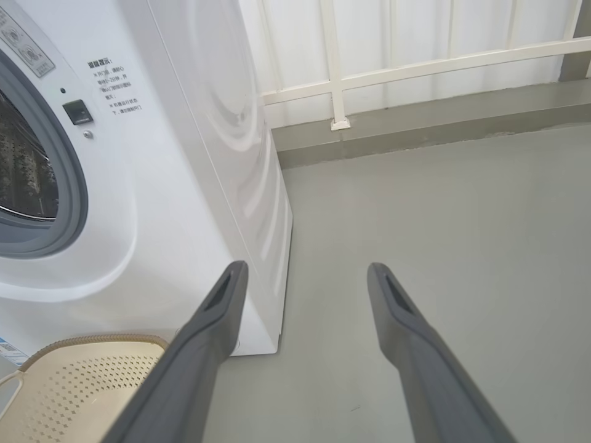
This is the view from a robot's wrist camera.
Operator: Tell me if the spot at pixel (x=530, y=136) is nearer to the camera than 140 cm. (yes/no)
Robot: Yes.
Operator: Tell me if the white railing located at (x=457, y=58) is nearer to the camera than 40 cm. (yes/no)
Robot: No.
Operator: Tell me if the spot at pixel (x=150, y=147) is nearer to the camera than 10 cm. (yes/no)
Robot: No.
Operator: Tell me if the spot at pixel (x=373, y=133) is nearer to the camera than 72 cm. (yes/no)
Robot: No.
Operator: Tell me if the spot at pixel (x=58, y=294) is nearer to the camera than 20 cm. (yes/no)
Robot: No.
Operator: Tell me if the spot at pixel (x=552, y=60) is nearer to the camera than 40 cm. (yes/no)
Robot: No.
